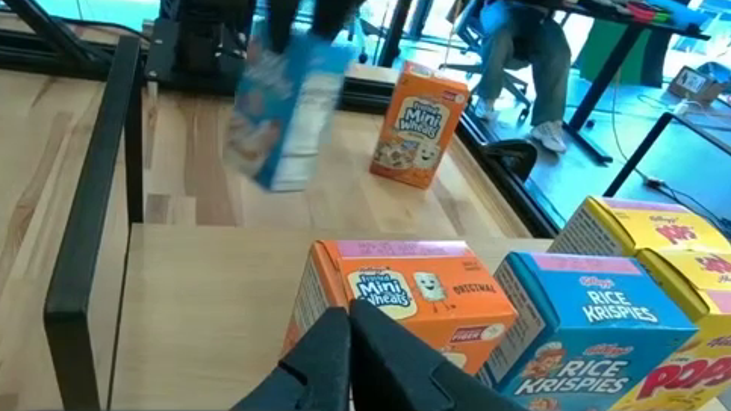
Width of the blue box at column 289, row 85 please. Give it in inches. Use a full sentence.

The true width of the blue box at column 289, row 85 is 3.3 in.

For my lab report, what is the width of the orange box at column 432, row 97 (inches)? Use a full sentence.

The width of the orange box at column 432, row 97 is 2.9 in.

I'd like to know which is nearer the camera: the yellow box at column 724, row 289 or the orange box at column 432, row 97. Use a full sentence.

In this photo, of the yellow box at column 724, row 289 and the orange box at column 432, row 97, the one closer to the camera is the yellow box.

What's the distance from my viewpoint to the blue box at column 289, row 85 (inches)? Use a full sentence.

The blue box at column 289, row 85 has a depth from the camera of 14.5 in.

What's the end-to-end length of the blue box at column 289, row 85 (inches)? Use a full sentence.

The actual length of the blue box at column 289, row 85 is close to 4.9 in.

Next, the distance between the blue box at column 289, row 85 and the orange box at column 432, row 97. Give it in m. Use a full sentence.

Measured point to point, the blue box at column 289, row 85 and the orange box at column 432, row 97 are 0.201 m apart.

